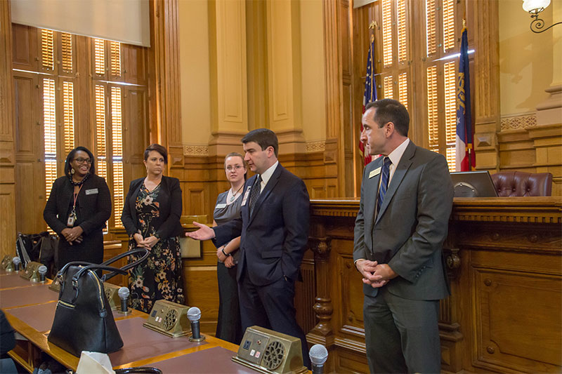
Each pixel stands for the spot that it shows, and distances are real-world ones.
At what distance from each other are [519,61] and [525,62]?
5 centimetres

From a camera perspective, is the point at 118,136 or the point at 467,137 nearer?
the point at 467,137

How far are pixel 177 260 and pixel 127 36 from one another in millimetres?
3796

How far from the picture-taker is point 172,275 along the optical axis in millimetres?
3453

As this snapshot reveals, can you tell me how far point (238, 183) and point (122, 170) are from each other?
3.57 metres

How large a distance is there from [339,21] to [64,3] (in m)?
3.36

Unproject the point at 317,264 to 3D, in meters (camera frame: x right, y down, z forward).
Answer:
(0.20, 0.43, 2.62)

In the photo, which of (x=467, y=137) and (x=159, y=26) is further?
(x=159, y=26)

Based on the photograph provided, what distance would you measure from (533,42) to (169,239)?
3.75 m

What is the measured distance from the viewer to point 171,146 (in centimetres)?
613

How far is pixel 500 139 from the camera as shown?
4.59m

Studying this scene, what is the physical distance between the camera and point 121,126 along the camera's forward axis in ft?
20.1

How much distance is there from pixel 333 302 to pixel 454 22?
12.7 ft

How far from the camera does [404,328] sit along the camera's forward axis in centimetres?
179

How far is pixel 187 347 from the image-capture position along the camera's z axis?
149 centimetres

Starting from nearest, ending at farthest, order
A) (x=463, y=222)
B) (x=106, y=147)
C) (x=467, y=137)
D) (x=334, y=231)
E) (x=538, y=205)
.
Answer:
(x=538, y=205)
(x=463, y=222)
(x=334, y=231)
(x=467, y=137)
(x=106, y=147)

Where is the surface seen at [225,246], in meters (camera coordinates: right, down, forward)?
(-0.33, 0.35, 2.74)

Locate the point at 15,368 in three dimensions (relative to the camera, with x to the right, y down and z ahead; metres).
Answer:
(-1.01, 0.69, 1.78)

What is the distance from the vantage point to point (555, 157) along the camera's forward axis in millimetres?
4098

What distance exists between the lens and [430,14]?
209 inches

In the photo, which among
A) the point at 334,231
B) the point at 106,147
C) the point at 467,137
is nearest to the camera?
the point at 334,231

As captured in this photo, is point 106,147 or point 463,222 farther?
point 106,147

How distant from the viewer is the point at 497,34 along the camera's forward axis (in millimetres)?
4605
